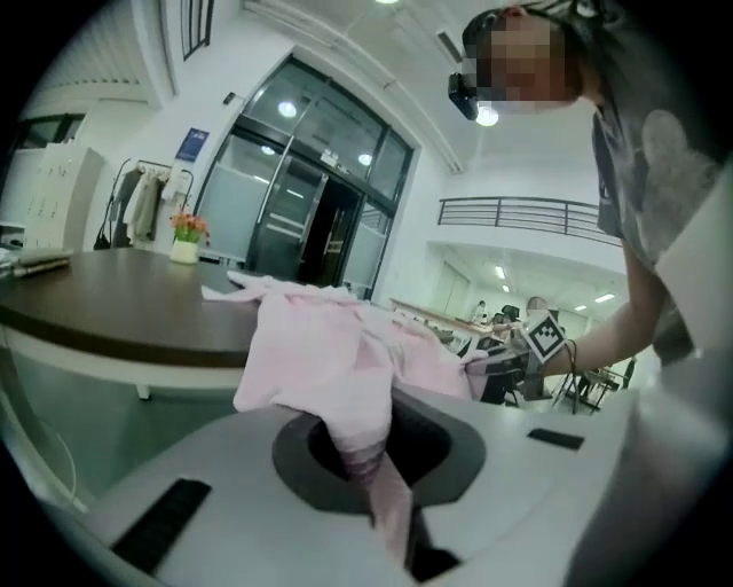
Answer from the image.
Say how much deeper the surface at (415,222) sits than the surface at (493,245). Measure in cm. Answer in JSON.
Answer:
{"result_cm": 70}
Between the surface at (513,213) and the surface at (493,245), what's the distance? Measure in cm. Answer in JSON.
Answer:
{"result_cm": 94}
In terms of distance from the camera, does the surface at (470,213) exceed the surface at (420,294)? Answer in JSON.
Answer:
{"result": false}
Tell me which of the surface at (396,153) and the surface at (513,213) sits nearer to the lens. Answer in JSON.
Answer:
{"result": "surface at (513,213)"}
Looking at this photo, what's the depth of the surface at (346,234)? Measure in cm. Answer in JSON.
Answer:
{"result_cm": 323}
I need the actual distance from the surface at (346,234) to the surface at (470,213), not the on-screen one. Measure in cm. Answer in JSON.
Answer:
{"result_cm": 311}
